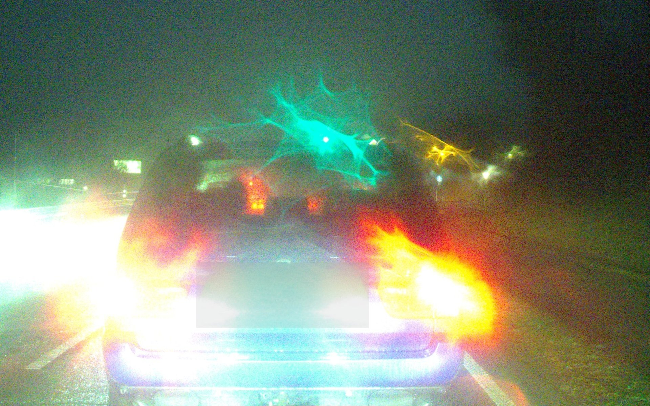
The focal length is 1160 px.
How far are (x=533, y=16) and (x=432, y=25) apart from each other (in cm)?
3292

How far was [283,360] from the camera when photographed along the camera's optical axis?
527 centimetres

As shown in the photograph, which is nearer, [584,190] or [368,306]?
[368,306]

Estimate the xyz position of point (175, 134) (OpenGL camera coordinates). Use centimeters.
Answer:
(-69, 30, -542)

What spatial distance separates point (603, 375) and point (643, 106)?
2395cm

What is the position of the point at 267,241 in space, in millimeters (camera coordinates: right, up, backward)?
(-254, -193, -5286)

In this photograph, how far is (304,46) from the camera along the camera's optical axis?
5305mm

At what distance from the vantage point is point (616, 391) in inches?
307

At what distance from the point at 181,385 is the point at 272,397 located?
415 mm

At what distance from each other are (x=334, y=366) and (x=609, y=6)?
115 ft

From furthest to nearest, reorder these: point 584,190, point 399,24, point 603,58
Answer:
point 584,190 > point 603,58 > point 399,24

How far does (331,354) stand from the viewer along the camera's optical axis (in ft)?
17.2

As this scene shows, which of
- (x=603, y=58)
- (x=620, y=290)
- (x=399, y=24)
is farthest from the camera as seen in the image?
(x=603, y=58)

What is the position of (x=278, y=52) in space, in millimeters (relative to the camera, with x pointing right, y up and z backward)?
(-201, 665, -5292)

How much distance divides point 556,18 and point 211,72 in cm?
3191

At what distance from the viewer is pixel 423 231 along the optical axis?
5.35m

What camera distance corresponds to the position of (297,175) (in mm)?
5529

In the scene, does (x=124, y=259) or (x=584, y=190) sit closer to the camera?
(x=124, y=259)

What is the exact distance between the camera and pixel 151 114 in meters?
5.37

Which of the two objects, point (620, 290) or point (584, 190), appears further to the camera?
point (584, 190)

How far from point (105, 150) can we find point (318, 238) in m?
1.05

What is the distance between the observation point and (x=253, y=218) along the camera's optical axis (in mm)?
5345

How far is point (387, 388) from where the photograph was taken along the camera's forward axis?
5253 mm
